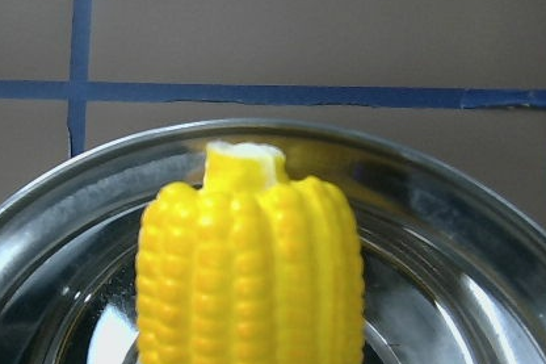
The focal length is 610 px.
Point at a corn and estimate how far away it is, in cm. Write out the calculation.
Pixel: (250, 264)
Opposite edges: (138, 344), (361, 344)
Span in the image = 361 − 138 = 223 px
Physical span ≈ 5.5 cm
Depth = focal length × physical span ÷ span in the image = 610 × 5.5 ÷ 223 = 15.0 cm
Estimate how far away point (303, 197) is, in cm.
14.6
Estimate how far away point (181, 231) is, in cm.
14.2
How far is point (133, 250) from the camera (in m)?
0.23
